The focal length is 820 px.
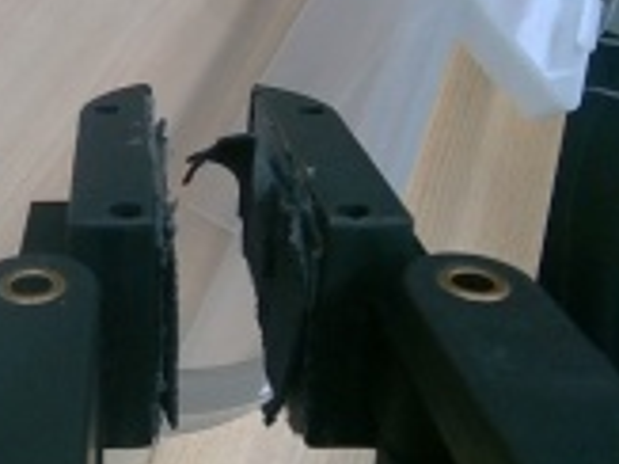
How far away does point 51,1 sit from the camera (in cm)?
24.2

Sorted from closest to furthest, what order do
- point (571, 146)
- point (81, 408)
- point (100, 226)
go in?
point (81, 408)
point (100, 226)
point (571, 146)

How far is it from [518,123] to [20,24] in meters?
0.174

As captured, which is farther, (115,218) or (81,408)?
(115,218)

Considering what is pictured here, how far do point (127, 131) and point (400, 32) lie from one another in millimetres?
68

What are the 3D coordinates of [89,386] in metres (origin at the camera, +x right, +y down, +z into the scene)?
(-0.017, 0.012, 0.063)

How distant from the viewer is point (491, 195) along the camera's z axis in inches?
11.17

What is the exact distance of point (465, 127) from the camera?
29.4 centimetres

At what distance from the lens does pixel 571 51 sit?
21.7cm

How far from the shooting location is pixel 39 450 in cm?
5.6

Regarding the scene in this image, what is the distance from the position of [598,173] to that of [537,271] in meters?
0.056

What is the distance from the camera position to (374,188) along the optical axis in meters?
0.091

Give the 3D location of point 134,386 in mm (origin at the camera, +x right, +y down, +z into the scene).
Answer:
(-18, 16, 86)

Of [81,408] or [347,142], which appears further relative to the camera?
[347,142]

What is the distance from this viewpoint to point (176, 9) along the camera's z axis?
0.263 metres

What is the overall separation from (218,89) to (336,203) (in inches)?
6.88

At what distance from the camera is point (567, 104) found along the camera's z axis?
0.669 feet

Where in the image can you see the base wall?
(199, 374)
